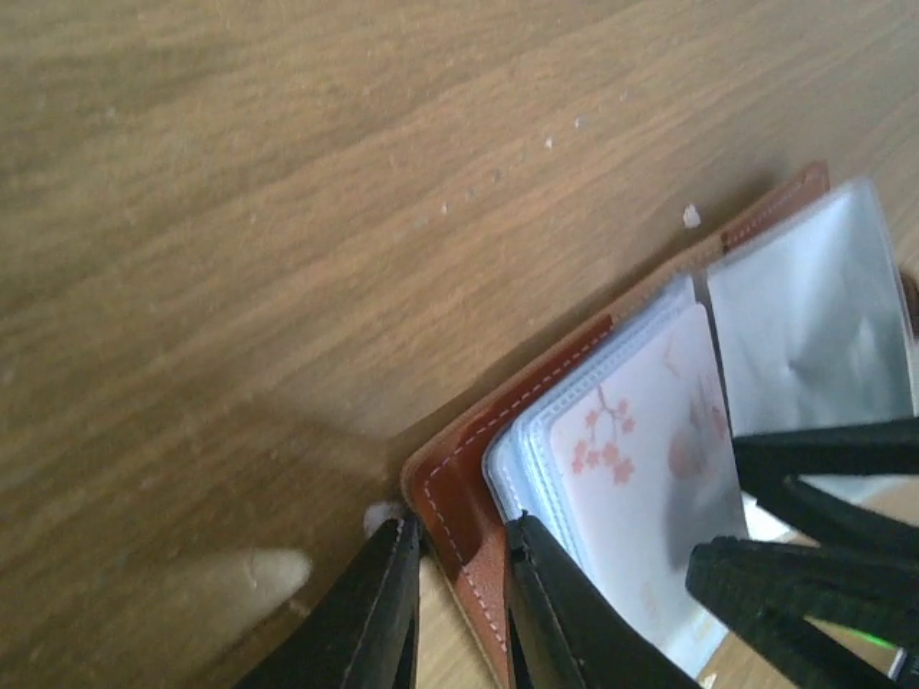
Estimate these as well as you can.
What is the Euclidean distance from the gripper fingertips to the card holder at (x=445, y=487)?
The gap is 0.01 meters.

